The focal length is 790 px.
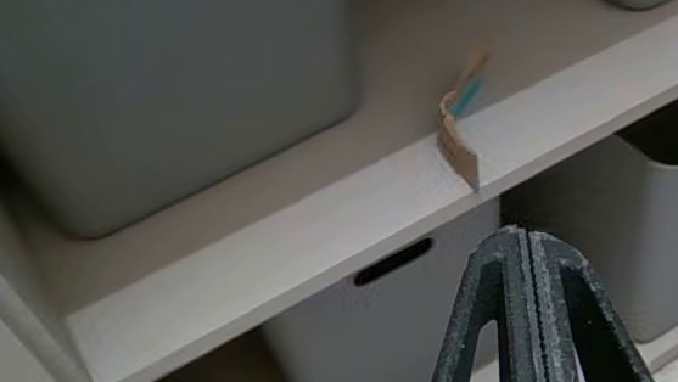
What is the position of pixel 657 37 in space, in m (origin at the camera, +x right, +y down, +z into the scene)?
(0.257, -0.125, 0.621)

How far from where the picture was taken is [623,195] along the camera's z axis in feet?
2.381

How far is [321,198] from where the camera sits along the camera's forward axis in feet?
1.827

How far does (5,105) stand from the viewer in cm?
47.0

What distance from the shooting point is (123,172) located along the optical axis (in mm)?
532

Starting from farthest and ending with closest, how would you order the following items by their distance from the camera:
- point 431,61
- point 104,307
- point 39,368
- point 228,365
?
point 228,365 > point 431,61 > point 104,307 > point 39,368

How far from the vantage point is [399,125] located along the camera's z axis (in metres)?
0.598

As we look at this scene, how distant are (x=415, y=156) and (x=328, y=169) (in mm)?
63

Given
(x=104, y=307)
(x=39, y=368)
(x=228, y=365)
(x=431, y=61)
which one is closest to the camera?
(x=39, y=368)

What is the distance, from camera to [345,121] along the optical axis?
609 mm

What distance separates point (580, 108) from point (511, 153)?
6.9 centimetres

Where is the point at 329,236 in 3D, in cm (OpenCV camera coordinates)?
(-0.5, 3.1, 53.3)

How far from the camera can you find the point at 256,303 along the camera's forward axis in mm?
506

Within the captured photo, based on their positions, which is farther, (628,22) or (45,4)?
(628,22)

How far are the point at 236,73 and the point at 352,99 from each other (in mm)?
103

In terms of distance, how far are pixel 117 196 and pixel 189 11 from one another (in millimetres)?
135

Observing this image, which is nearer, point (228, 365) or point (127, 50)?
point (127, 50)

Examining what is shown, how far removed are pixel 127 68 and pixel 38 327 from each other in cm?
15.8

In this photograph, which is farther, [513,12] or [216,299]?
[513,12]

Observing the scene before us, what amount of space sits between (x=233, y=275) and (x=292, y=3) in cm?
17.6

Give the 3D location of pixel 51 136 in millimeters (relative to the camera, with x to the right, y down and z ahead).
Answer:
(-164, -29, 493)

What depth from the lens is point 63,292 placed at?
1.754 ft

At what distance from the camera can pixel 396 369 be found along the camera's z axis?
0.805 m
